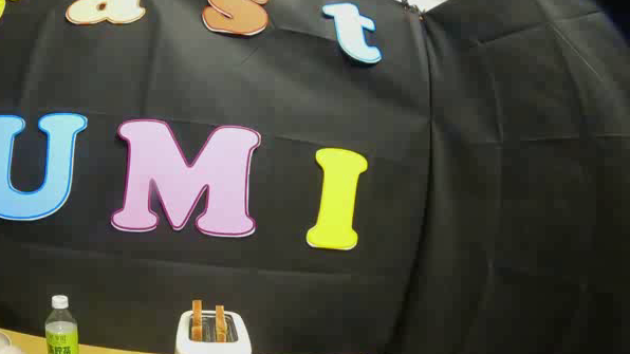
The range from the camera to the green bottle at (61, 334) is 16.0 inches.
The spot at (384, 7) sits 44.4 inches from the camera.
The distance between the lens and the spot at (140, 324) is 27.4 inches.
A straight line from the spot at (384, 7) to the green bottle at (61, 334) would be 56.8 inches long.
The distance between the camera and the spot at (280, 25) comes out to 37.6 inches.
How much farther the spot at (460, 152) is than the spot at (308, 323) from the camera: 5.7 inches.
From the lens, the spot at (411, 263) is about 40.2 inches away.
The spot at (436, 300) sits 37.8 inches from the camera.
